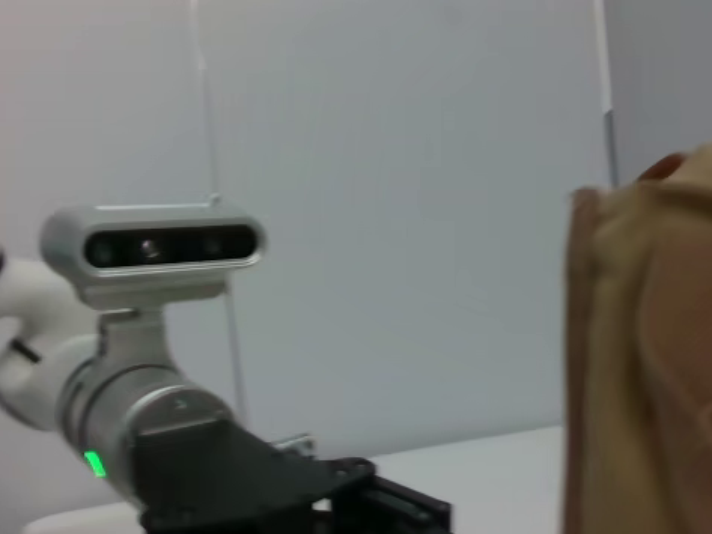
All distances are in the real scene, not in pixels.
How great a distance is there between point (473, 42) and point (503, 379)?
348 mm

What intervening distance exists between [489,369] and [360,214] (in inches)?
8.42

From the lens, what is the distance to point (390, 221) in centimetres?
91.4

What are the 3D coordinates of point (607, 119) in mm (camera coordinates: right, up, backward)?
(262, 154, -940)

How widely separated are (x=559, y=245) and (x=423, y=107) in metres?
0.203

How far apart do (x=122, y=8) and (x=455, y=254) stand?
0.394 metres

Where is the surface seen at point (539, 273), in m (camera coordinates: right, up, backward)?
(0.192, -0.006, -0.946)

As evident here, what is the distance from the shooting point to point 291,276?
2.965 ft

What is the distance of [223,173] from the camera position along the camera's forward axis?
881 mm

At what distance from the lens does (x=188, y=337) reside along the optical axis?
0.898 m

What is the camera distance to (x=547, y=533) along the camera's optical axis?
0.718 meters

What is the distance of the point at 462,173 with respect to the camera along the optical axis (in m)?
0.921

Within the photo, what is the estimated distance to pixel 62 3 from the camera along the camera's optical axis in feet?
2.759

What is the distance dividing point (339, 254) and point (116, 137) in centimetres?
23.6

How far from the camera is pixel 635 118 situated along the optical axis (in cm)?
91.3

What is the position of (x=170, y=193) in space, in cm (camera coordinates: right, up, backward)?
(-17.5, 7.0, -87.4)

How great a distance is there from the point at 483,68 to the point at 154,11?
32.1 centimetres

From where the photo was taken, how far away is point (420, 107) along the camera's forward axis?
0.906 meters
